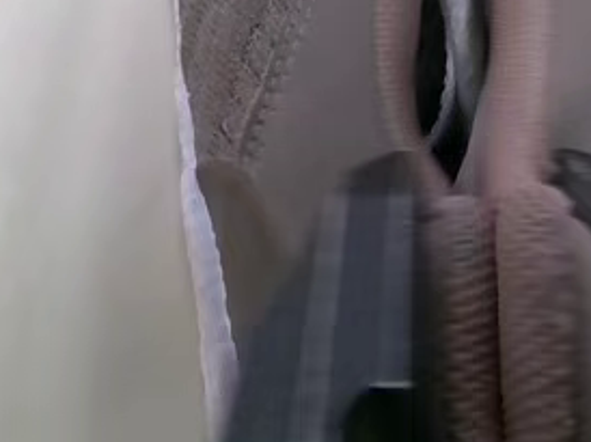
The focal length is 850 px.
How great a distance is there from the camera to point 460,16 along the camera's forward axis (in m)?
0.098

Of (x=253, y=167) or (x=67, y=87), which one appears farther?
(x=67, y=87)

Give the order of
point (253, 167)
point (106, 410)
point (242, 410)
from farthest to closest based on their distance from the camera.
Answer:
point (106, 410) > point (253, 167) > point (242, 410)

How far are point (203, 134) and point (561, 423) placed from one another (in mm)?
70

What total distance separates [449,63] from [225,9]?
40 mm

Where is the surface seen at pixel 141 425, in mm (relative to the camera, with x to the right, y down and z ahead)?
(-29, 38, 165)

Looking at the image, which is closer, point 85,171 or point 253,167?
point 253,167

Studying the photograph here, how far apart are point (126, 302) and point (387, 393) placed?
0.119m

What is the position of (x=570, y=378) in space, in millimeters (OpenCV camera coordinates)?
(22, 13, 67)

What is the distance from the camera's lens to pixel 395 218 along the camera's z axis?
7.9 centimetres

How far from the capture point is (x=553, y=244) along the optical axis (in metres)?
0.072

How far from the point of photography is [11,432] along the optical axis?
168mm

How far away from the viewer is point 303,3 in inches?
4.31

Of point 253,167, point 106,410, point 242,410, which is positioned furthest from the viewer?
point 106,410

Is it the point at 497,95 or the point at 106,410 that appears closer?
the point at 497,95

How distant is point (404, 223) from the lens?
0.078 m

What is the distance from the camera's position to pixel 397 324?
0.067 metres

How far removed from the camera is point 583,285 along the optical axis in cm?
7.0

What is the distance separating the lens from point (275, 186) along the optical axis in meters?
0.104

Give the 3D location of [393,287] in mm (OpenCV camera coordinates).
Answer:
(8, 5, 71)

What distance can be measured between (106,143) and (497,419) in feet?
0.458

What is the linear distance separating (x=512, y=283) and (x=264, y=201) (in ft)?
0.135
